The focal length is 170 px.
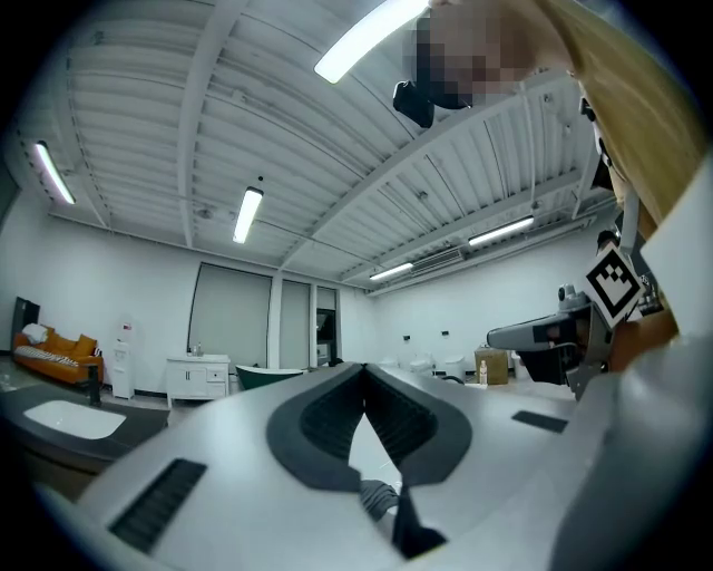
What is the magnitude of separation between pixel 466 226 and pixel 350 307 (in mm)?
3588

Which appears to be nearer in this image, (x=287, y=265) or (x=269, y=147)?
(x=269, y=147)

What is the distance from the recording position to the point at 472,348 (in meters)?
3.330

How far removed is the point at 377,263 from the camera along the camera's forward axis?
3.708m

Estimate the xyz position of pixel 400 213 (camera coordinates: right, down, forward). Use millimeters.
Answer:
(608, -1071, 2445)

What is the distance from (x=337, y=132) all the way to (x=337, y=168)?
0.427 meters

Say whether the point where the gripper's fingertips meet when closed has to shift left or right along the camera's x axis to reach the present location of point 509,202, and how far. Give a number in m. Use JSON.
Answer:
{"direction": "right", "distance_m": 2.287}

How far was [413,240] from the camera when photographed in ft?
10.353

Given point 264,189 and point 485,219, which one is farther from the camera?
point 485,219

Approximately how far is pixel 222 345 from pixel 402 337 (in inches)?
172.12

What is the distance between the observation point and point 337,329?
177.14 inches

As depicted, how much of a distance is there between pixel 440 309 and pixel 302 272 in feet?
11.662

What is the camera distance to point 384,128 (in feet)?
4.054

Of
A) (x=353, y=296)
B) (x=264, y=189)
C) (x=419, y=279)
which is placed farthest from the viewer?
(x=353, y=296)

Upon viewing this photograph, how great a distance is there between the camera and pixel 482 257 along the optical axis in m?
3.179

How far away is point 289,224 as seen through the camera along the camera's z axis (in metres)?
2.466

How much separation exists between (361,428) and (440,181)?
8.777ft

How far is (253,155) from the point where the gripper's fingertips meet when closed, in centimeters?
212.9

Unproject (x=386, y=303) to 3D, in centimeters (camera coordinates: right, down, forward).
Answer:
(79.8, 65.4, 528.3)

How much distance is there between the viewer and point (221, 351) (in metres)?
2.486

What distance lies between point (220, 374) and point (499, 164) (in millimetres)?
4833

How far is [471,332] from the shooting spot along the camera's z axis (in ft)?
11.221

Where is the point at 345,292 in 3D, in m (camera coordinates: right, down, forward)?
(-0.439, 0.279, 4.947)

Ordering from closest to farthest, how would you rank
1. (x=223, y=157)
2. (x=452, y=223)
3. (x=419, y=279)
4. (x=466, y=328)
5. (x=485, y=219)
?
(x=223, y=157)
(x=485, y=219)
(x=452, y=223)
(x=466, y=328)
(x=419, y=279)

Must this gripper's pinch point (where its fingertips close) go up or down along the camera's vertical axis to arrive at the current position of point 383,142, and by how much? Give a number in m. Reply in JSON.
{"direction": "up", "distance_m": 1.446}

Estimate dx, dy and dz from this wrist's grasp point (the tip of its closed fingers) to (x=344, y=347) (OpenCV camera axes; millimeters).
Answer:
(-438, 1670, 4244)

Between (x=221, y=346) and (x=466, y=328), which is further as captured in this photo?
(x=466, y=328)
